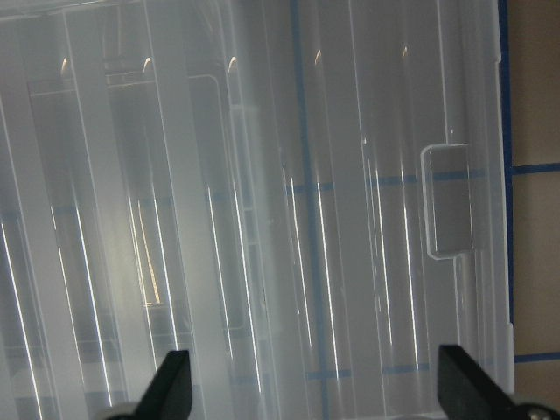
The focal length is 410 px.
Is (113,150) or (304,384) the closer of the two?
(113,150)

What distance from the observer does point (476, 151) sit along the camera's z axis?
1.585 feet

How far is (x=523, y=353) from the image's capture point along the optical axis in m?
0.515

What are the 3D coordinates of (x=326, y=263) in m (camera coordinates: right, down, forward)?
(0.055, 0.066, 0.502)

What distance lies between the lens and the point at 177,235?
1.615 feet

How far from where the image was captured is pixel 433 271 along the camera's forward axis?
1.649ft

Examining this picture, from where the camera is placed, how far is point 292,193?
0.491m

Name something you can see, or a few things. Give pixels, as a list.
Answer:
- ribbed clear lid (263,220)

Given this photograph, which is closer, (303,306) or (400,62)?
(400,62)

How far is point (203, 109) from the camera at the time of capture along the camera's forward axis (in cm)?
47.5

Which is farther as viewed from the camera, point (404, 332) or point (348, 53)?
point (404, 332)

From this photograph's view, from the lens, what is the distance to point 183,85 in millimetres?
471

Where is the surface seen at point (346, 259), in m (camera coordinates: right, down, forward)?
(0.079, 0.061, 0.502)

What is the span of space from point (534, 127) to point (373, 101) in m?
0.193

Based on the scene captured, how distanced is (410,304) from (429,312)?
2.6 cm

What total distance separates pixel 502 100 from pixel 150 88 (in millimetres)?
411

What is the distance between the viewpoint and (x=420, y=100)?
1.563 feet

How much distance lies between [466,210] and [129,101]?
42.1 cm
